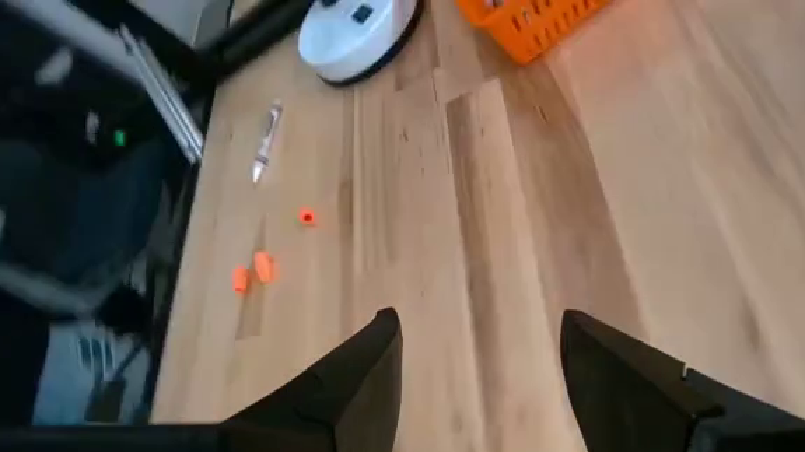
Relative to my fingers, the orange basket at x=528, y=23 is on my right.
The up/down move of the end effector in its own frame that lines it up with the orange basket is 0.089 m up.
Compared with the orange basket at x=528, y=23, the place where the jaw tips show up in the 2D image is lower.
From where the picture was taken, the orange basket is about 0.272 m away.
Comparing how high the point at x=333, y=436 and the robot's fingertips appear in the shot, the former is lower.
